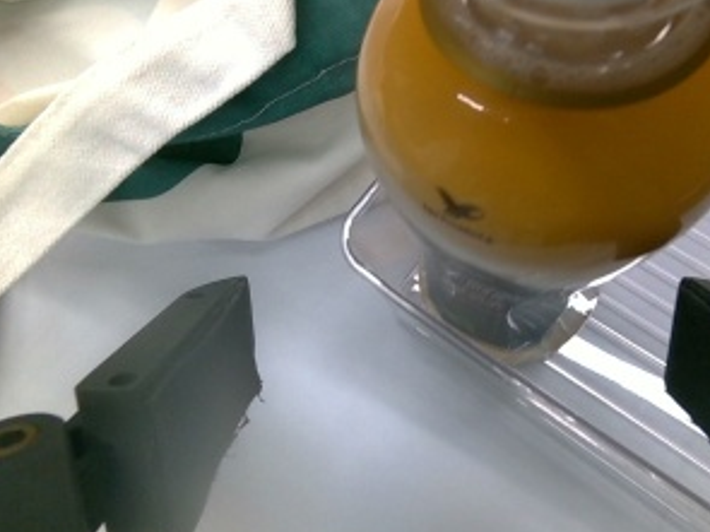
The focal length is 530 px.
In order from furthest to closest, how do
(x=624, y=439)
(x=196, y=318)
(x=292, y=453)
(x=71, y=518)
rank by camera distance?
(x=292, y=453), (x=624, y=439), (x=196, y=318), (x=71, y=518)

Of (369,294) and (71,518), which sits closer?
(71,518)

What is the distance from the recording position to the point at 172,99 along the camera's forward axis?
0.13 m

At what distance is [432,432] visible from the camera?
0.605 feet

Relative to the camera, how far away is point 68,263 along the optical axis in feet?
0.78

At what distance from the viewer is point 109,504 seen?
2.72 inches

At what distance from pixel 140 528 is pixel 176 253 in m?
0.17

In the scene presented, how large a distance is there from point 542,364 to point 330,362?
0.08 m

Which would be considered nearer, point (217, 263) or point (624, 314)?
point (624, 314)

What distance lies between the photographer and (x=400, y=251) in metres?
0.21

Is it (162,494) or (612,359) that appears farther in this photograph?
(612,359)

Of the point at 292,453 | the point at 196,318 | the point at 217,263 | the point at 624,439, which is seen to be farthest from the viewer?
the point at 217,263

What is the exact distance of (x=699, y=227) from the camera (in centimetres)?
18.5

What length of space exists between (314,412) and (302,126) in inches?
4.03

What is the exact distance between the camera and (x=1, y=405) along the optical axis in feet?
0.73

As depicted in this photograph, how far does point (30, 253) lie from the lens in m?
0.16

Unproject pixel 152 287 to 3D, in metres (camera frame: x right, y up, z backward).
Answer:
(-0.082, -0.009, -0.225)

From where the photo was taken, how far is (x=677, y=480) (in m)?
0.16

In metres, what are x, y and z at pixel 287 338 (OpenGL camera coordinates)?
(-0.025, -0.028, -0.206)

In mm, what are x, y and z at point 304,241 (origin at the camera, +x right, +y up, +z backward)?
(-20, 10, -217)

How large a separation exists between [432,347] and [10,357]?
6.79 inches

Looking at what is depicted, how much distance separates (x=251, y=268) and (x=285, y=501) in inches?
3.53

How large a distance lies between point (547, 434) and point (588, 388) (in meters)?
0.02
